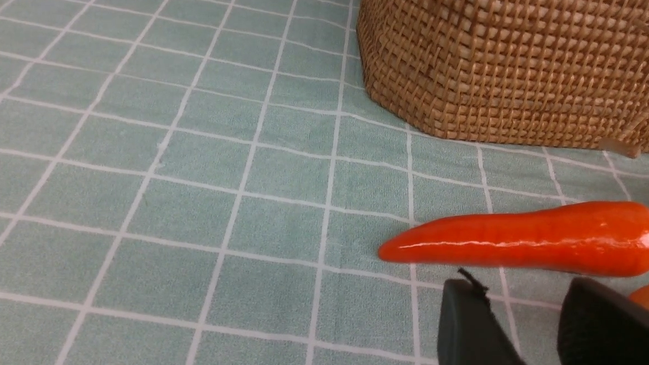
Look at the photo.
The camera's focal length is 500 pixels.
From the camera, how far is the carrot at 524,238? No need to be exact.
About 24 centimetres
Guess how far pixel 564,316 is from the lens. No need to be exact.
About 11 centimetres
I'd like the distance from the camera to pixel 517,112. No need to be exact.
About 32 centimetres
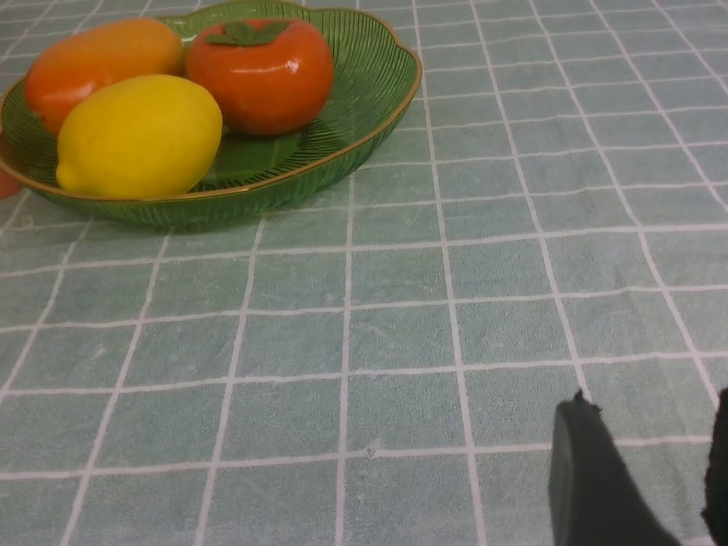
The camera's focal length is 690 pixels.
From the camera, how far is the plate at 357,99? No need to be exact.
About 45 centimetres
Guess how far pixel 92,293 is from the lens. No need to be exact.
About 34 centimetres
I'd like the distance from the camera to pixel 660,59. No need to be exact.
About 47 centimetres
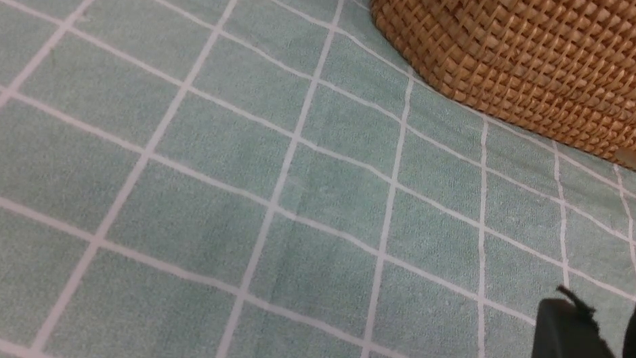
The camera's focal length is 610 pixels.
From the camera, how far is the basket at 573,37? No need to be exact.
About 29 centimetres
Guess how far pixel 184,315 is from the lens. No need to be exact.
About 19 centimetres
I'd like the distance from the camera to pixel 359,298. No need to be exact.
About 22 centimetres
